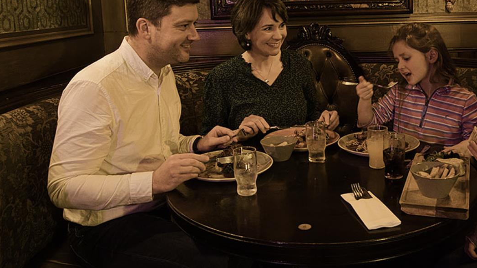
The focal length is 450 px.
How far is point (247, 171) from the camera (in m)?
1.51
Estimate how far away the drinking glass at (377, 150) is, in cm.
172.9
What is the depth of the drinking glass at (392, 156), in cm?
160.5
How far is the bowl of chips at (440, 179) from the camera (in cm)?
139.9
